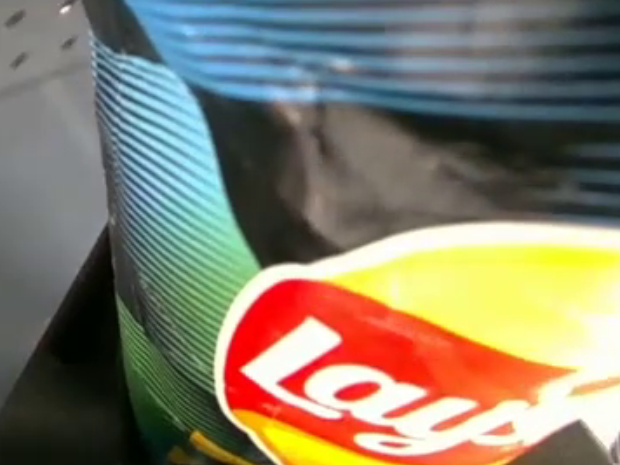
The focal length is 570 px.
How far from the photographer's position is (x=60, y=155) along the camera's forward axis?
0.227m

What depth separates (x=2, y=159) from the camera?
216 millimetres

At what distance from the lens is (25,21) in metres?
0.206

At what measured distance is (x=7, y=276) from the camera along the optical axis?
0.200m

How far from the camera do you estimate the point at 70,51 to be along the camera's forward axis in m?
0.236

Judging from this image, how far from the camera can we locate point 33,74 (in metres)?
0.232

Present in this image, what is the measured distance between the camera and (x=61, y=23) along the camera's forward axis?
22.0 cm
